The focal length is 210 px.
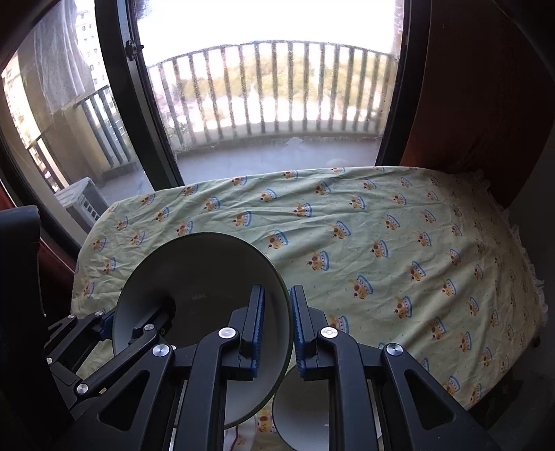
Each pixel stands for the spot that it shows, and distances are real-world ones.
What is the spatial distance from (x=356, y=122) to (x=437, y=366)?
0.673 m

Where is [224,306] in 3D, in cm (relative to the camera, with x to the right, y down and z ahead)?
(-3.3, 4.5, 13.3)

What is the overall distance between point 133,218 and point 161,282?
1.261 ft

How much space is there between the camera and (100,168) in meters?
1.737

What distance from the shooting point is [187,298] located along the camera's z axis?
0.451 feet

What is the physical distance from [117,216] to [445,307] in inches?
28.34

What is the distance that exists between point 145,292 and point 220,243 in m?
0.068

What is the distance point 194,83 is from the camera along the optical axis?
429mm

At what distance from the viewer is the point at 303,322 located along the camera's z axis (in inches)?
3.30

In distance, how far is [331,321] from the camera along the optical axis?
0.929 ft

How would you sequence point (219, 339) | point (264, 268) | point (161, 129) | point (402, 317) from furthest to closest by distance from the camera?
point (161, 129) → point (402, 317) → point (264, 268) → point (219, 339)

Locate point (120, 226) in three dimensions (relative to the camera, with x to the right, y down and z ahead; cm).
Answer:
(-36.2, -2.6, 40.2)

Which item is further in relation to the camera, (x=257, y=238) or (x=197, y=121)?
(x=197, y=121)

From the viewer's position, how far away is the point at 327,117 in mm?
560

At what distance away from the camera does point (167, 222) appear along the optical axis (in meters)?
0.398

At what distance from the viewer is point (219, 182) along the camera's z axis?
470 millimetres

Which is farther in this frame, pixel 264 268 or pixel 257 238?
pixel 257 238

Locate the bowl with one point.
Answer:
(201, 278)
